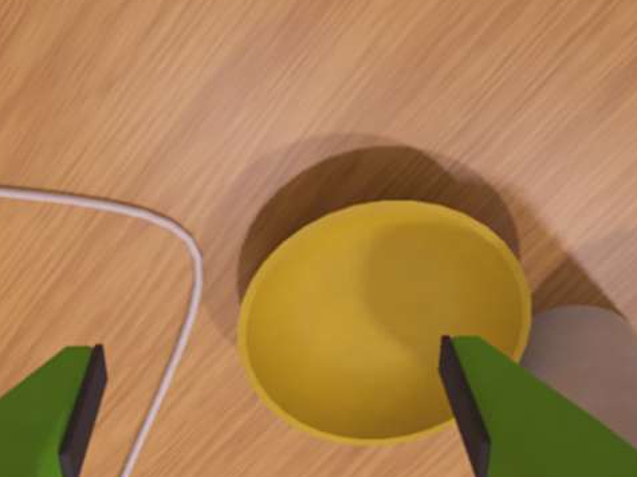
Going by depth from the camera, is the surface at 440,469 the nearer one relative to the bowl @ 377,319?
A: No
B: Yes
A: No

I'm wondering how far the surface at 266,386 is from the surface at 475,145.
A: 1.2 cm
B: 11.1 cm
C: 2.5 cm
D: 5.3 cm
B: 11.1 cm

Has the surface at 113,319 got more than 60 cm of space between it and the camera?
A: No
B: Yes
A: No

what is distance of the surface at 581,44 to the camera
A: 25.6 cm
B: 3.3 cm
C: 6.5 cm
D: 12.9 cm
A: 25.6 cm

